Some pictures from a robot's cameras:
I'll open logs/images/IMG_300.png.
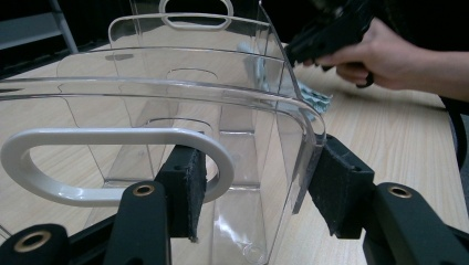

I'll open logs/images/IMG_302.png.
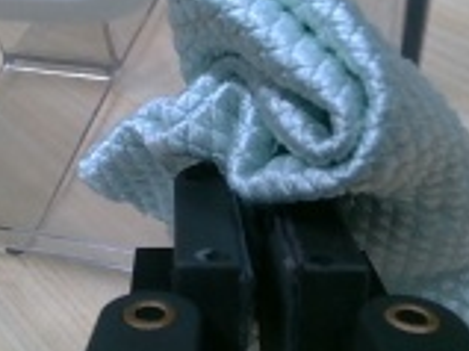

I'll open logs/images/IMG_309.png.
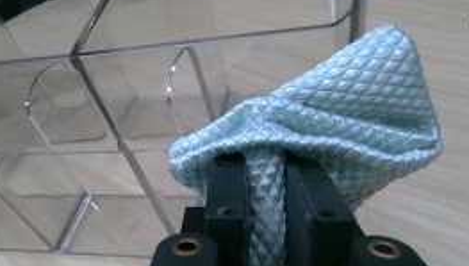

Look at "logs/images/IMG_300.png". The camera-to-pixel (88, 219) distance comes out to 198 millimetres.
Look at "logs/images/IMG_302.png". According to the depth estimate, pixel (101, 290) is 174 millimetres from the camera.
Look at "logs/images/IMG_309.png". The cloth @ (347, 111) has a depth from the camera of 96 millimetres.
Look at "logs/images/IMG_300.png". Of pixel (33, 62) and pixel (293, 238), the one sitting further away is pixel (33, 62).
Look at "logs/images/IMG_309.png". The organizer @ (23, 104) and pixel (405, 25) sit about 309 millimetres from each other.
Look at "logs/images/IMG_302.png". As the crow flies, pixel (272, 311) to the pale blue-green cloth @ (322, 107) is 28 millimetres.
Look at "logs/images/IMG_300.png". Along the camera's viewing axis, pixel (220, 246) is 181 millimetres out.
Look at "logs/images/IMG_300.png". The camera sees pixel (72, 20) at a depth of 2028 millimetres.
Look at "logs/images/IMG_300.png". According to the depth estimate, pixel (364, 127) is 299 millimetres from the camera.
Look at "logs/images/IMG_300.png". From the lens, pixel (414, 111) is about 328 millimetres away.
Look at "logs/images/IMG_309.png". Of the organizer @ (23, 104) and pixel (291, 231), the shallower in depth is pixel (291, 231).
